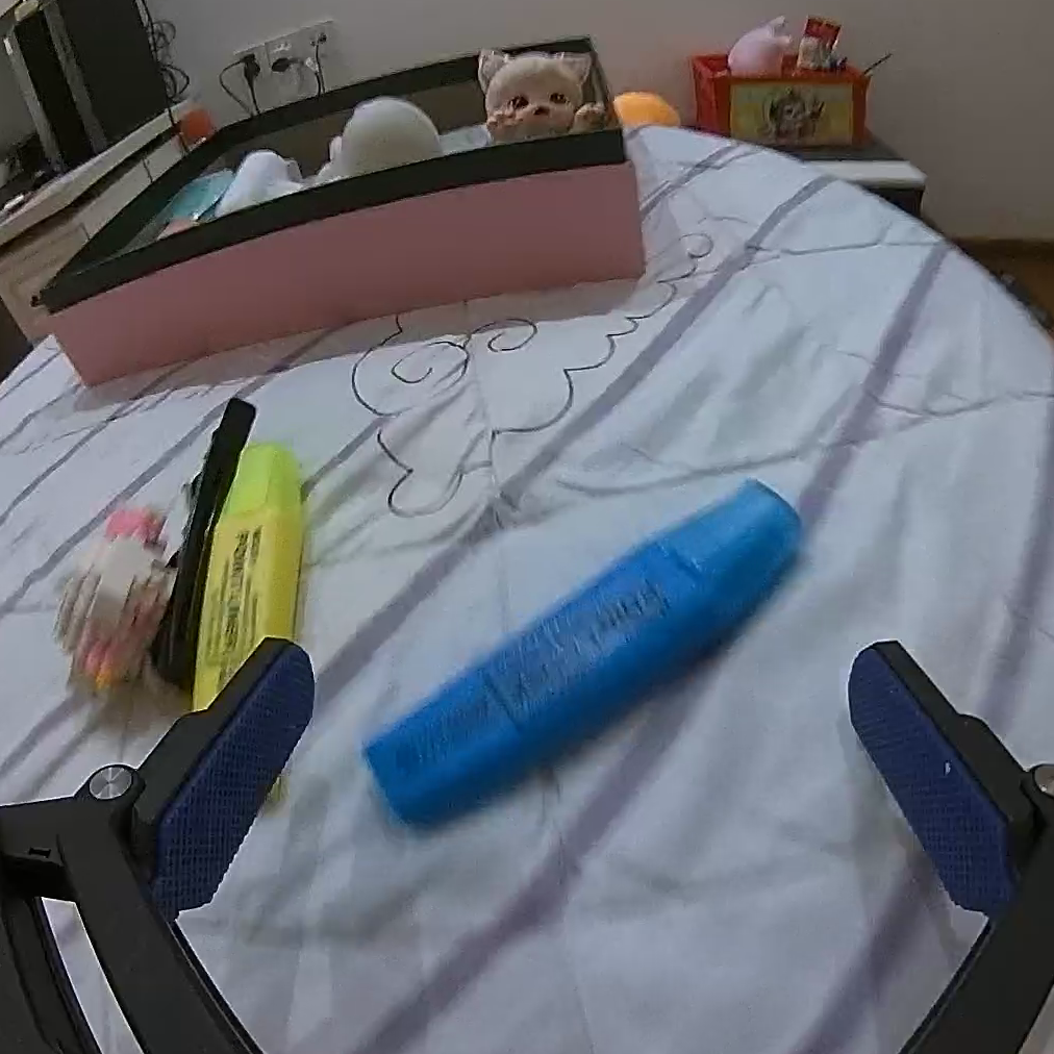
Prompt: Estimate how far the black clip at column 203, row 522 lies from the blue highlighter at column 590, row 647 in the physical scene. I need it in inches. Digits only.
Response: 4.6

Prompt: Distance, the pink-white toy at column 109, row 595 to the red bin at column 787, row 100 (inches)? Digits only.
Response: 49.5

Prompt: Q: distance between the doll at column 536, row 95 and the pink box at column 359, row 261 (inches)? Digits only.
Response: 3.7

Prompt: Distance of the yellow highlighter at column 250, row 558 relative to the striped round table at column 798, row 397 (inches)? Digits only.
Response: 6.0

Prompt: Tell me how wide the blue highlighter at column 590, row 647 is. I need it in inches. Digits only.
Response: 1.0

